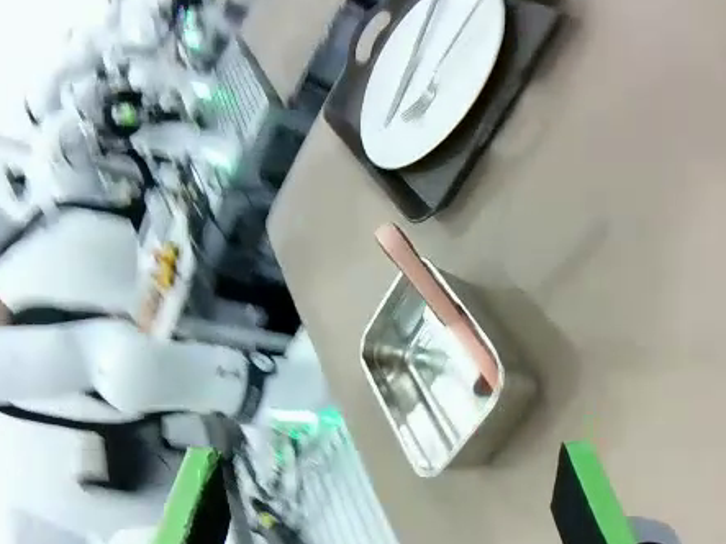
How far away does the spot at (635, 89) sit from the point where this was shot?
17.2 inches
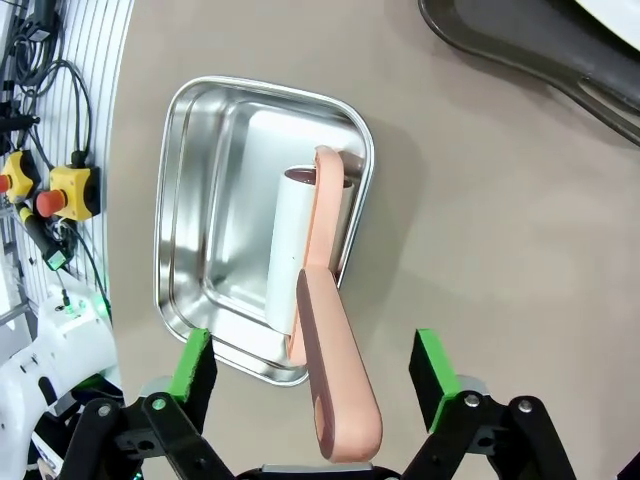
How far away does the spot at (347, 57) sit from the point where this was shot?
8.2 inches
